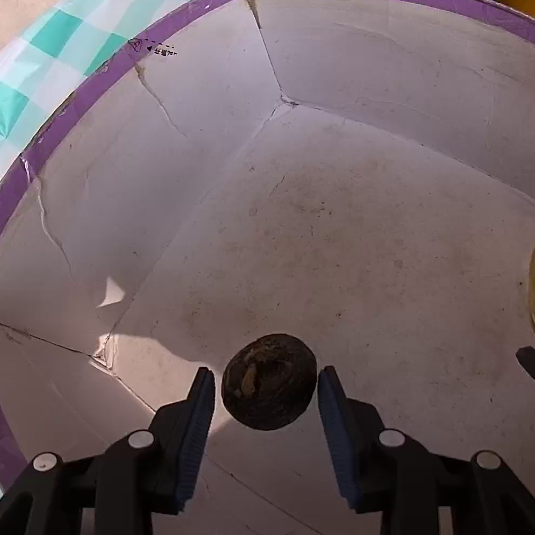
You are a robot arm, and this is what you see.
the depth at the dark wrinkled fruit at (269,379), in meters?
0.117 m
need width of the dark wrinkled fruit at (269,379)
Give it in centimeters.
3.9 cm
